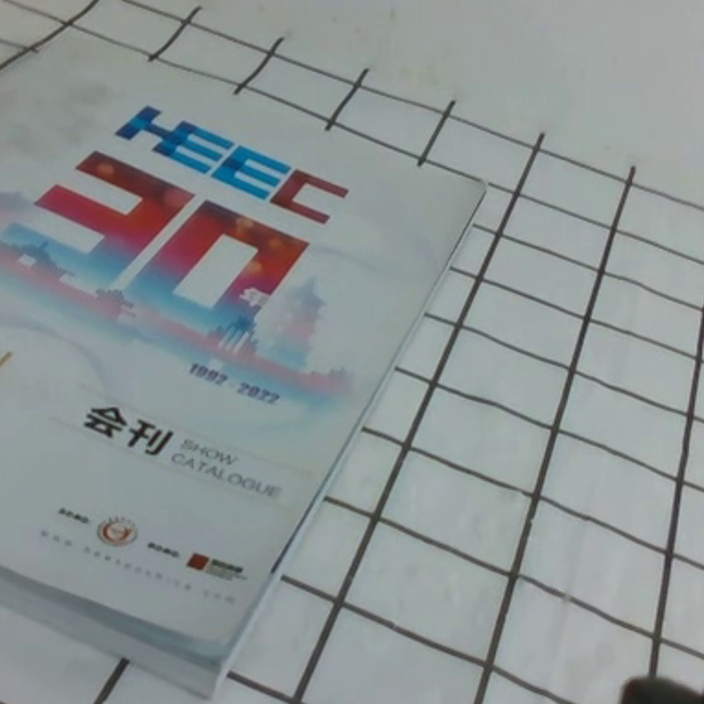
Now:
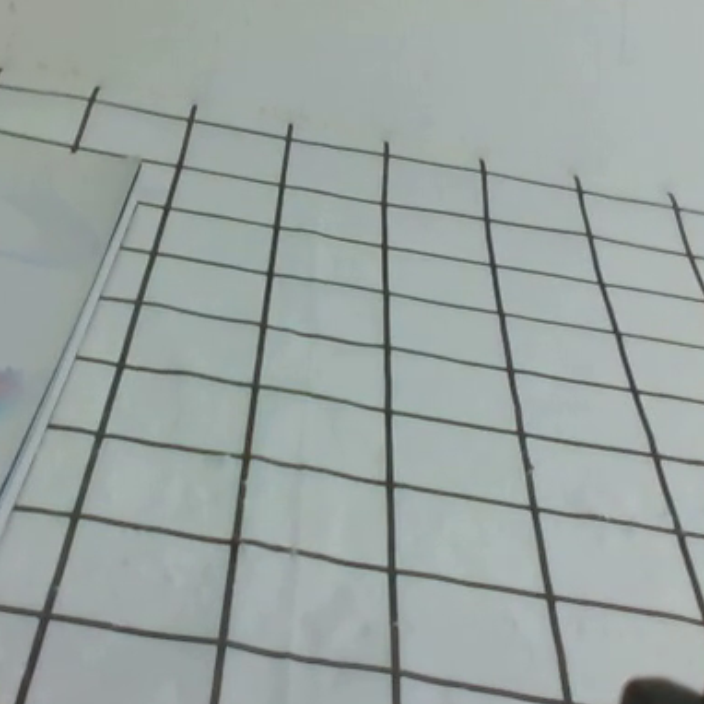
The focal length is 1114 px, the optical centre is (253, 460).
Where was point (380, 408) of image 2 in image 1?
[673, 476]
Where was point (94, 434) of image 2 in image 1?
[402, 444]
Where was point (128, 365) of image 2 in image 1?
[440, 385]
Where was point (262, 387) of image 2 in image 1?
[561, 432]
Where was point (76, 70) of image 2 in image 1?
[435, 81]
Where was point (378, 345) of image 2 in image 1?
[682, 412]
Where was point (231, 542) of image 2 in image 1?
[510, 575]
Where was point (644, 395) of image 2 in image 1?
out of view
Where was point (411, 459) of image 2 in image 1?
[695, 534]
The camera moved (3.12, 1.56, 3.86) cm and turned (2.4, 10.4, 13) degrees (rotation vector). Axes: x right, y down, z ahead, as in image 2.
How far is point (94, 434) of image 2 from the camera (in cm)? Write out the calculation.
Match in image 1: (402, 444)
Lens distortion: small
Corrected for the turn = (402, 444) rotated by (-2.4, -10.4, -13) degrees = (198, 480)
Parallax in x = 198 − 94 = 104 px
Pixels from centre = 198 − 253 = -55 px
Depth = (focal length × move right − pixels from centre × move ahead) ÷ parallax = (1114 × 3.12 − (-55) × 3.86) ÷ 104 = (3475.68 − (-212.3)) ÷ 104 = 3687.98 ÷ 104 = 35.5 cm
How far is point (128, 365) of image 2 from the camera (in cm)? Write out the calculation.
Match in image 1: (440, 385)
Lens distortion: small
Corrected for the turn = (440, 385) rotated by (-2.4, -10.4, -13) degrees = (222, 415)
Parallax in x = 222 − 128 = 94 px
Pixels from centre = 222 − 253 = -31 px
Depth = (focal length × move right − pixels from centre × move ahead) ÷ parallax = (1114 × 3.12 − (-31) × 3.86) ÷ 94 = (3475.68 − (-119.66)) ÷ 94 = 3595.34 ÷ 94 = 38.2 cm
